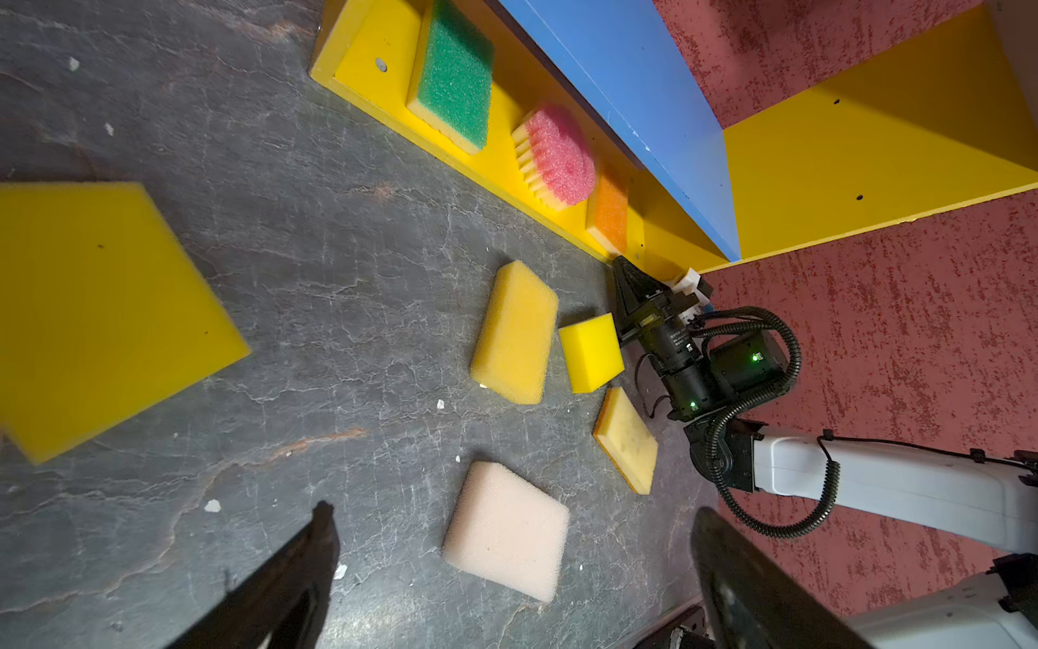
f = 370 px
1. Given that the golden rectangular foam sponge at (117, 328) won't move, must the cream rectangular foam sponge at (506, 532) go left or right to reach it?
Left.
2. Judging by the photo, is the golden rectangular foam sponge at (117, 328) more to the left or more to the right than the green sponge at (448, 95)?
Left.
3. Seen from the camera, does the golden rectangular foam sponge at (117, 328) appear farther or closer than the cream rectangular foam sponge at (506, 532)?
Closer.
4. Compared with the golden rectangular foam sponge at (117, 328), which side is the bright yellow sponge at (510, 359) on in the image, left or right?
Right.
